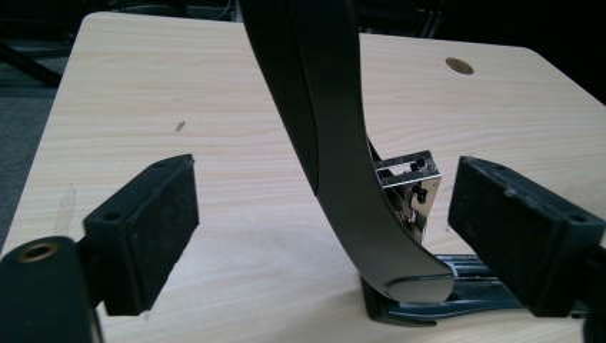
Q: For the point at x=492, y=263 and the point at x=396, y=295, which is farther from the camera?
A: The point at x=396, y=295
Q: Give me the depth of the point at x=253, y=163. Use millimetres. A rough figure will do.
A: 293 millimeters
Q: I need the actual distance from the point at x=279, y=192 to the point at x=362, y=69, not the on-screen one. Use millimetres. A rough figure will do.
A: 258 millimeters
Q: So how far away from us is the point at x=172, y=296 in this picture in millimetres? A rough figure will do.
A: 206 millimeters
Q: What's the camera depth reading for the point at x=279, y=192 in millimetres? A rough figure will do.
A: 278 millimeters
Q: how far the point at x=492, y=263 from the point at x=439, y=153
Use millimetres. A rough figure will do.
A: 295 millimeters
